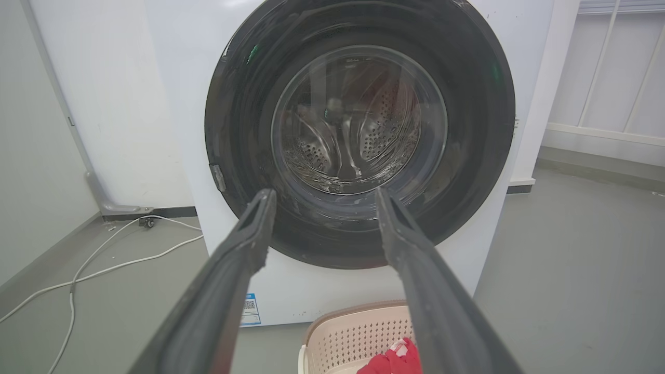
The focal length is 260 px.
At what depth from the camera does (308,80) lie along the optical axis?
0.414 m

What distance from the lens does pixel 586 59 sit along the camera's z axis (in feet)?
4.222

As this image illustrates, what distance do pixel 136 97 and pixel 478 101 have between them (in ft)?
3.540

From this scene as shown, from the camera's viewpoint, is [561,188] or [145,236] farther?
[561,188]

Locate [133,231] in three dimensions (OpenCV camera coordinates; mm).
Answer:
(-833, 219, 1066)

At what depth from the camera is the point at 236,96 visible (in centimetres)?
37.6

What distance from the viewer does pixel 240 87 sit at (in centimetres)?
37.1

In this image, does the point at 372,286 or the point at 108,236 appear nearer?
the point at 372,286

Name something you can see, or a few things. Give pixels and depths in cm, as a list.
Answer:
- door (239, 130): 39.9 cm

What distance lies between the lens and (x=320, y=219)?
49.1cm

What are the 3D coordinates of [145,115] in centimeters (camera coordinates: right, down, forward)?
(-68.6, -24.3, 93.9)

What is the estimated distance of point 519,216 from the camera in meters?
1.053

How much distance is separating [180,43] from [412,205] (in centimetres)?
46.6

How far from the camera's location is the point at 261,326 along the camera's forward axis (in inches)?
25.61

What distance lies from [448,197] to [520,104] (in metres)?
0.200

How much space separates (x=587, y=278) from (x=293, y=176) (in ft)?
3.105

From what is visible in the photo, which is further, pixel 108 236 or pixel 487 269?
pixel 108 236

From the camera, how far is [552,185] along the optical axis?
1286 millimetres
